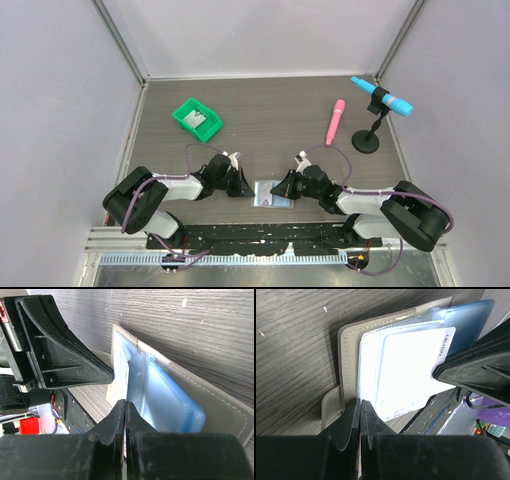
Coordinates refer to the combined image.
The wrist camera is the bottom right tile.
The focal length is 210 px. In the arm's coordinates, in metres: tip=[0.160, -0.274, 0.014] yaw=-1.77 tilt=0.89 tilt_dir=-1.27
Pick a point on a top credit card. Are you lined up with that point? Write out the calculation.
Top credit card: at (408, 365)
Spot straight below the gripper: (352, 400)
Gap right in the picture ≈ 0.037 m
Gap up in the picture ≈ 0.023 m
Picture right, in the arm's axes = (cos(yaw), sin(yaw)) = (cos(-1.77), sin(-1.77)) = (-0.198, -0.980)
Picture up, in the arm's axes = (-sin(yaw), cos(yaw)) = (0.980, -0.198)
Move = gap right * picture right + gap up * picture up = 0.037 * (-0.198, -0.980) + 0.023 * (0.980, -0.198) = (0.015, -0.041) m
New position = tip + move = (0.160, -0.274) + (0.015, -0.041) = (0.175, -0.315) m
Distance to move = sqrt(0.015^2 + (-0.041)^2) = 0.044 m
Lined up (within 0.02 m)? 0.044 >= 0.02, so no
